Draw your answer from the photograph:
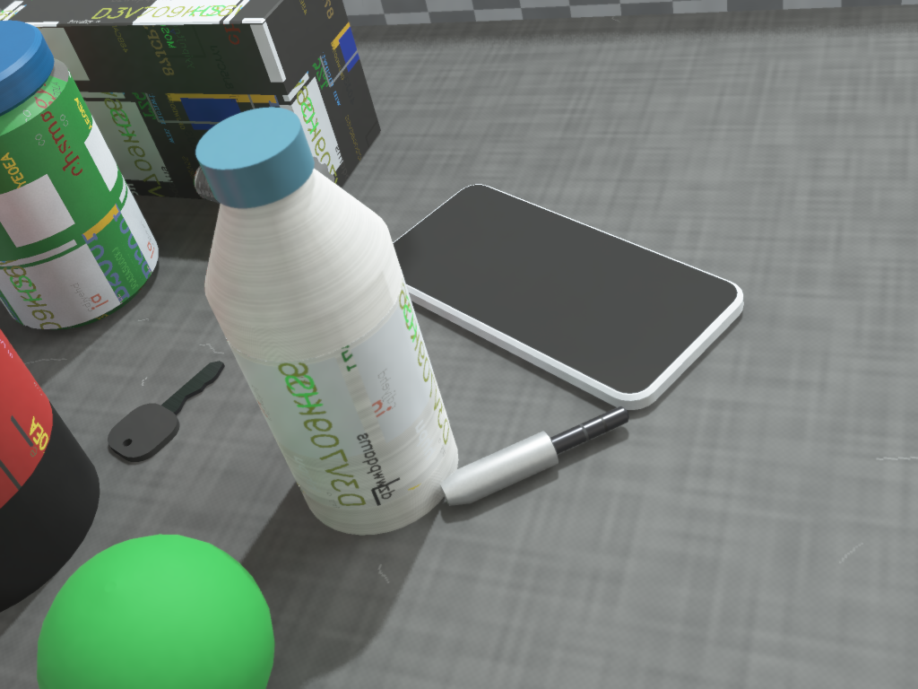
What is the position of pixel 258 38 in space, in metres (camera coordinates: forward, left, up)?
(0.456, 0.087, 0.133)

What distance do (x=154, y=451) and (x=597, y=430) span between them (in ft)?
0.58

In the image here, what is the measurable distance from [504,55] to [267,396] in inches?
13.07

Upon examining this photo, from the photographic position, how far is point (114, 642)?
0.904 ft

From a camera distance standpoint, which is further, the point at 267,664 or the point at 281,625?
the point at 281,625

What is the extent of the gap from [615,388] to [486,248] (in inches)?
4.12

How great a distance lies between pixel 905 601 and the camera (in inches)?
12.06

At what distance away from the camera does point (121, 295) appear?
482mm

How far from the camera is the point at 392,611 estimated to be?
340 millimetres

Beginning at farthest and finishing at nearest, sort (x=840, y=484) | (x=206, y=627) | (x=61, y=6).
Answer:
(x=61, y=6), (x=840, y=484), (x=206, y=627)

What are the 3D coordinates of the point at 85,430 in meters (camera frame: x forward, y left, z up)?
(0.434, 0.155, -0.036)

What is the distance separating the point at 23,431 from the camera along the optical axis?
35.9 centimetres

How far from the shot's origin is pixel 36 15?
507 mm

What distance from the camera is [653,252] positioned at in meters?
0.43

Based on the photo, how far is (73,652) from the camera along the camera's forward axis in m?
0.28

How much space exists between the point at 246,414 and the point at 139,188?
19.4 cm

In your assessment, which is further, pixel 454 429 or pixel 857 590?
pixel 454 429
